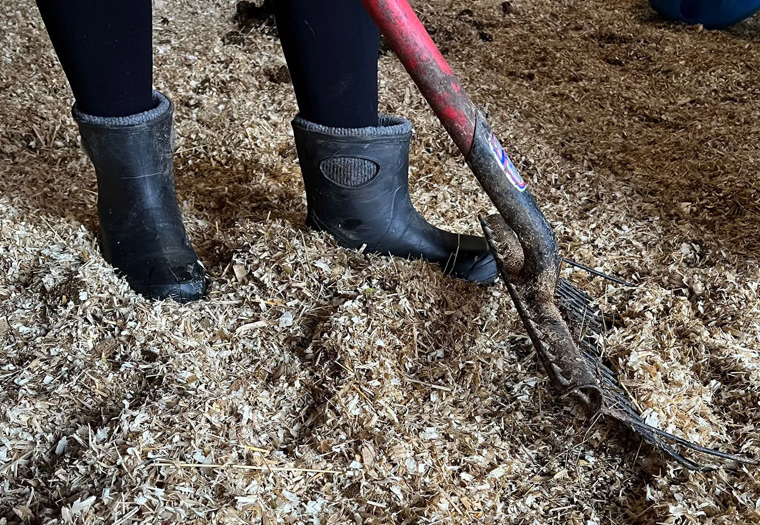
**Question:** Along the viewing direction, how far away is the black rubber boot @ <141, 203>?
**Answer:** 120.9 centimeters

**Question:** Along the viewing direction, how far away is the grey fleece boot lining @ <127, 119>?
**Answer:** 115.2 centimeters

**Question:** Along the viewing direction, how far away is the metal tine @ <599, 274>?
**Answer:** 120.9 centimeters

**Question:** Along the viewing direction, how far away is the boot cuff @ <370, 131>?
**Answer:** 121.1 centimeters

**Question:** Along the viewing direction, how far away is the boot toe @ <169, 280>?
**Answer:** 120.8 centimeters

